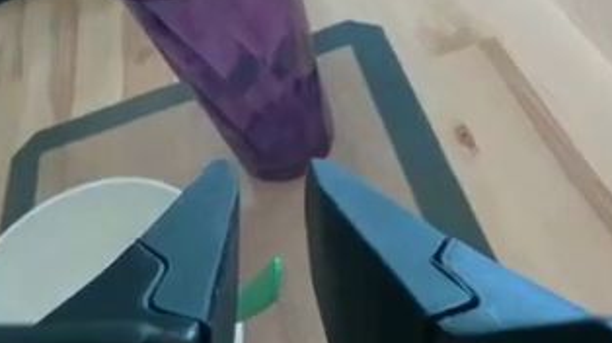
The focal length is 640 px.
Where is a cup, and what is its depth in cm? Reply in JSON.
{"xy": [227, 32], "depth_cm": 29.1}
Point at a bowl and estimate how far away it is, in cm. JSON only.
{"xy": [80, 256], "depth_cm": 33.9}
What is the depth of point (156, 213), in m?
0.32
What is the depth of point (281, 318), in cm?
32.3
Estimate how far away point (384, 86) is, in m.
0.41
